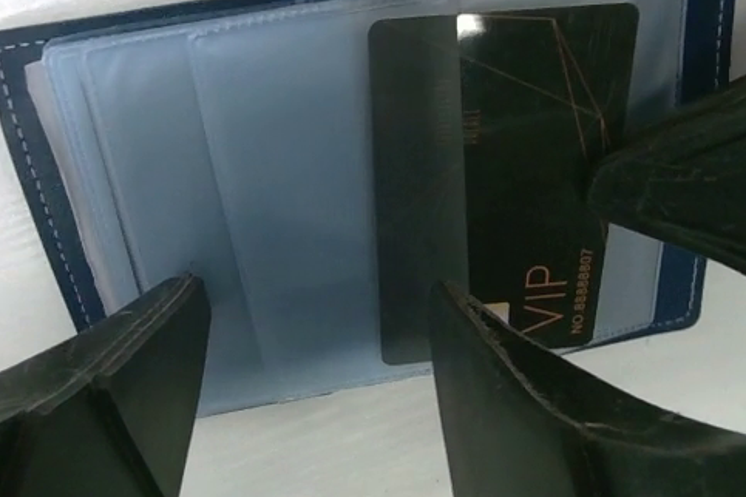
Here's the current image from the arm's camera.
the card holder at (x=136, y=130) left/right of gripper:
Left.
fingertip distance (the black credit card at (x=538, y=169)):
57 millimetres.
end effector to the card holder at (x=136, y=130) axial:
23 millimetres.
